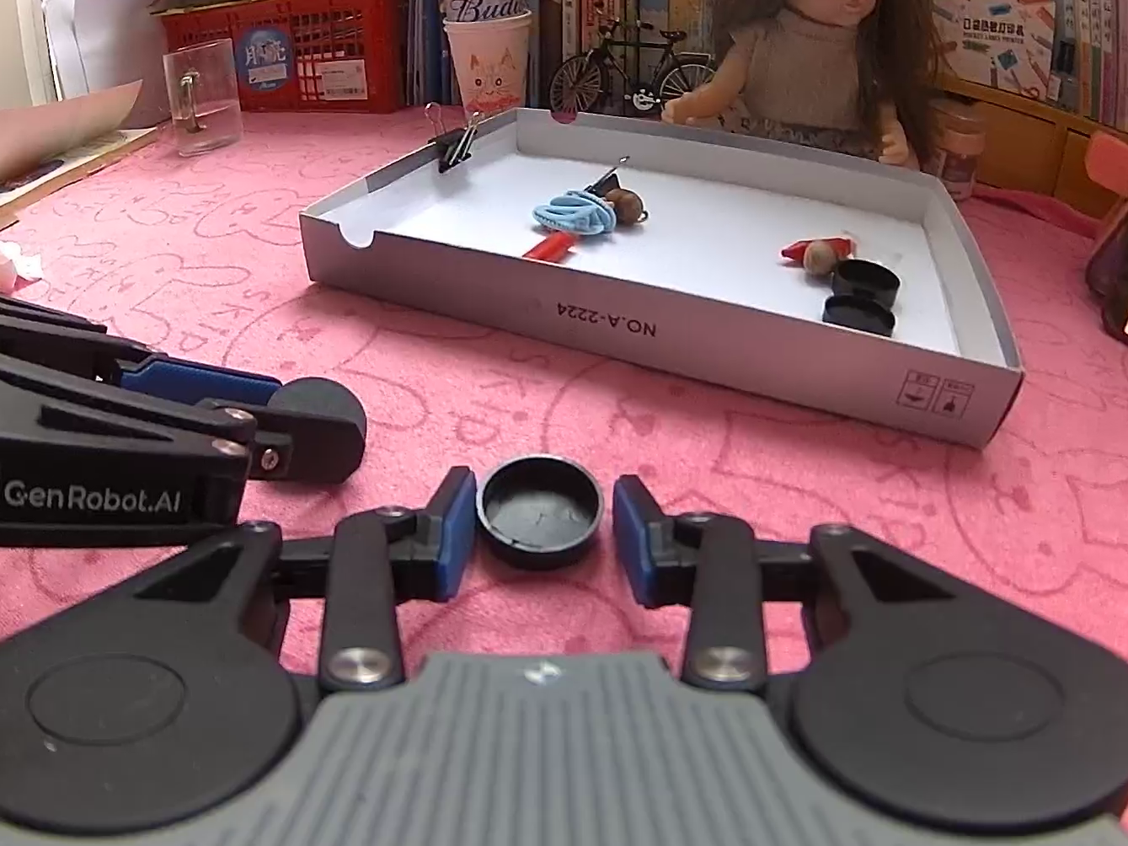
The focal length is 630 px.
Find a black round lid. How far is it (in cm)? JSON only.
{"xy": [541, 506], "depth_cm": 15.5}
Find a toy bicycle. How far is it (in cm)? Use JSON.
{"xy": [583, 81], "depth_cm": 54.8}
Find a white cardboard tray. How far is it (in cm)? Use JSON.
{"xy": [629, 294], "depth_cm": 21.5}
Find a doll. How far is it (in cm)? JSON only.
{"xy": [826, 43], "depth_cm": 38.0}
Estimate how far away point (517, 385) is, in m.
0.222
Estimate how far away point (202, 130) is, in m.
0.502
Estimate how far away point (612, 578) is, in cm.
15.5
